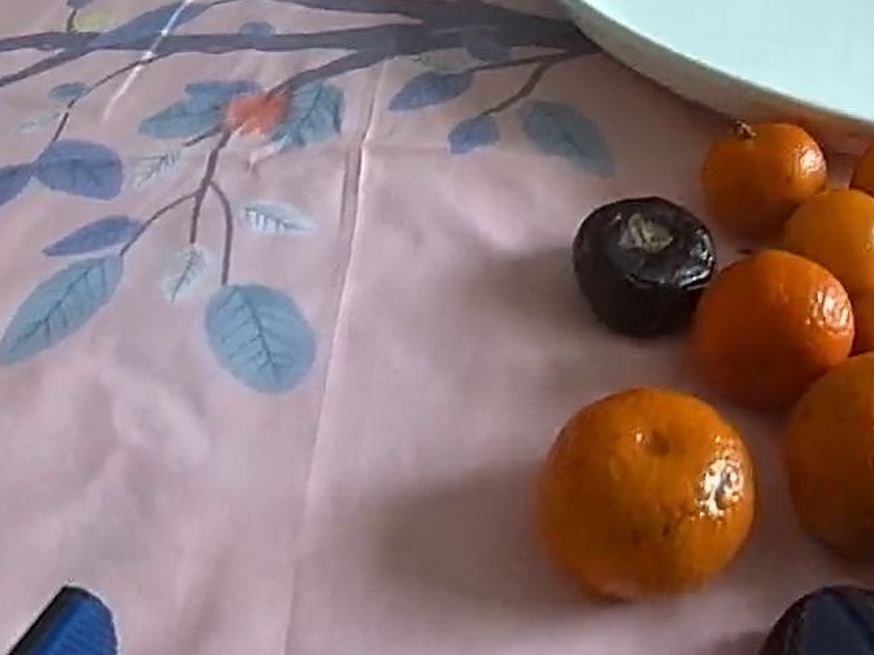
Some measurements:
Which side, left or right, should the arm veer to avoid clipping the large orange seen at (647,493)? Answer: left
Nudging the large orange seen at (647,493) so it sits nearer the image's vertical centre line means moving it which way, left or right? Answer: left
